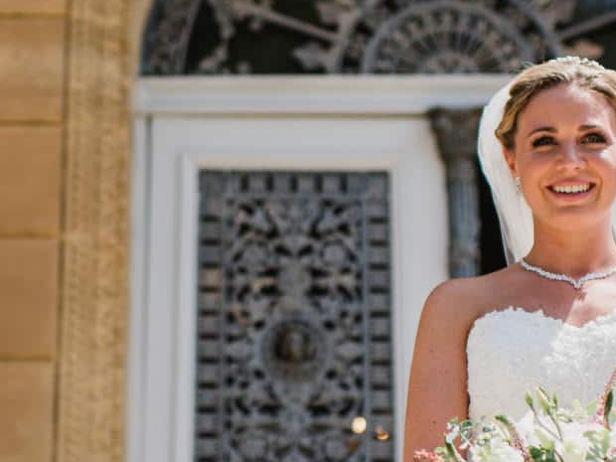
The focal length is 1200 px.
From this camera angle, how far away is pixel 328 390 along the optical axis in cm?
476

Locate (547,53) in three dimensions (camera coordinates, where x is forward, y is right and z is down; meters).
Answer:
(5.24, 1.03, -0.76)

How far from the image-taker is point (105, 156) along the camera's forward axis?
15.2 ft

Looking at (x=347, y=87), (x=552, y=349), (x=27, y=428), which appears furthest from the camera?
(x=347, y=87)

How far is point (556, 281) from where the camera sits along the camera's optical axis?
2.63 m

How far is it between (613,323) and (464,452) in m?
0.40

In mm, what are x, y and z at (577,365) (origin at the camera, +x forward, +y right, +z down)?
(2440, 540, 270)

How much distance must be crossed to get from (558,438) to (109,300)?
105 inches

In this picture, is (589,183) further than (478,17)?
No

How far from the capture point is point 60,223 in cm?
452

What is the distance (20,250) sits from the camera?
4.49 m

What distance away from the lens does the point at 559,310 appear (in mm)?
2564

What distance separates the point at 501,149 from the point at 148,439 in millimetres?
2415

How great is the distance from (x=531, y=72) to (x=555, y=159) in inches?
9.2

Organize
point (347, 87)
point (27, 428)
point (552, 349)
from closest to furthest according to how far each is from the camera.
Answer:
point (552, 349) → point (27, 428) → point (347, 87)

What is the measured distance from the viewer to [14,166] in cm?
457

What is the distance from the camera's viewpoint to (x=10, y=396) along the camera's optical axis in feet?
14.3

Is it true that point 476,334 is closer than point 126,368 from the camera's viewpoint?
Yes

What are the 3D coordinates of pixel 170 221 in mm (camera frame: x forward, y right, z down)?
(4951, -570, -41)

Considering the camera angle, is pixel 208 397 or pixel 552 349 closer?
pixel 552 349

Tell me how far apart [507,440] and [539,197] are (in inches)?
25.3

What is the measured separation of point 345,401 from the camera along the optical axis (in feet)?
15.6

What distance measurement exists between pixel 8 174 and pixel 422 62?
1.83m
